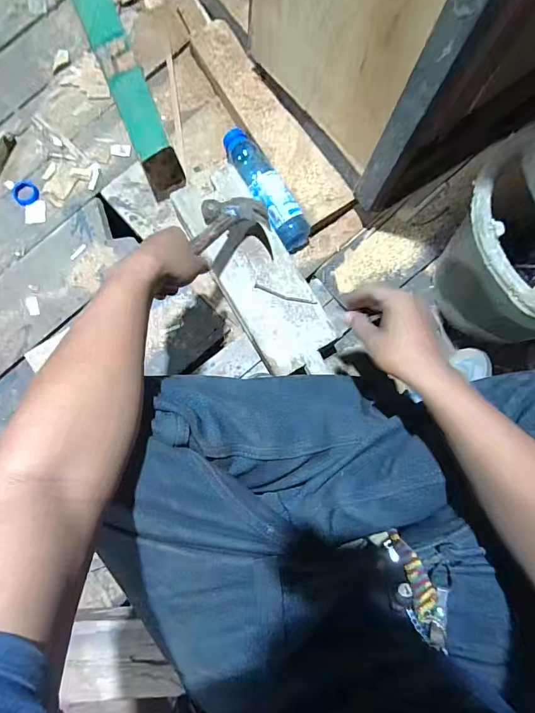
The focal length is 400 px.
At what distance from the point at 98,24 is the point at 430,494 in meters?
0.786

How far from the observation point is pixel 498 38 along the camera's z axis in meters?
0.457

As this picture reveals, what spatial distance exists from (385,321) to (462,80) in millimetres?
291

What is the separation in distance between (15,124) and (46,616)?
81.0 centimetres

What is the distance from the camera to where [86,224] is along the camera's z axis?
0.692 meters

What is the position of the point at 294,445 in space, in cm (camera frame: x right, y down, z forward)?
(3.0, 10.5, 46.2)

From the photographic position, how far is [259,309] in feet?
2.006

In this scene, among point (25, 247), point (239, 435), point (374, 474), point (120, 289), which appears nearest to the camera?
point (120, 289)

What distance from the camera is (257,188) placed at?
2.157 feet

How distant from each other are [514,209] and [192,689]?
2.536ft

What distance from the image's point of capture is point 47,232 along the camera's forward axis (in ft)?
2.245

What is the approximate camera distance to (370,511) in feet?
1.517

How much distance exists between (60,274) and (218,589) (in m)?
0.560

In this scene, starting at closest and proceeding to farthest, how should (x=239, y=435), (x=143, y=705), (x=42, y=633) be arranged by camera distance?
(x=42, y=633) < (x=239, y=435) < (x=143, y=705)

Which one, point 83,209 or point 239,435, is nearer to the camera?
point 239,435

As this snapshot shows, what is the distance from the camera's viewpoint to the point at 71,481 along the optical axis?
26.2cm

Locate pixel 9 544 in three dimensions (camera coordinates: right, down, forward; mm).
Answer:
(-148, 108, 215)

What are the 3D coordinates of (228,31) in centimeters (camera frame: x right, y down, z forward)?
(-6.8, -54.0, 71.4)

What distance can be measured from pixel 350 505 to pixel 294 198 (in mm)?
482

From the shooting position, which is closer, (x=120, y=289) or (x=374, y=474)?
(x=120, y=289)

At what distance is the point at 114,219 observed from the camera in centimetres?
70.2

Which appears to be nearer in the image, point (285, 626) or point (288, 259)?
point (285, 626)

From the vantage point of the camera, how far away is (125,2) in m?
0.759
